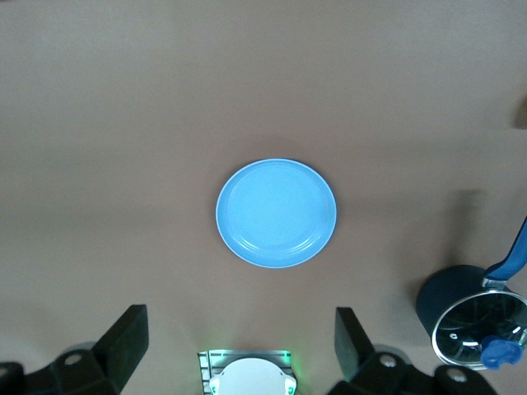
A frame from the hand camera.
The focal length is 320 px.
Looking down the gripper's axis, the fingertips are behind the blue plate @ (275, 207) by 375 mm.
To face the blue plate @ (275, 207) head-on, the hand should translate 31 mm to the right and 1 mm up.
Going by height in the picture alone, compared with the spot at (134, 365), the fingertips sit higher.
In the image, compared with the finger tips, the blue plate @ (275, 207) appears higher.
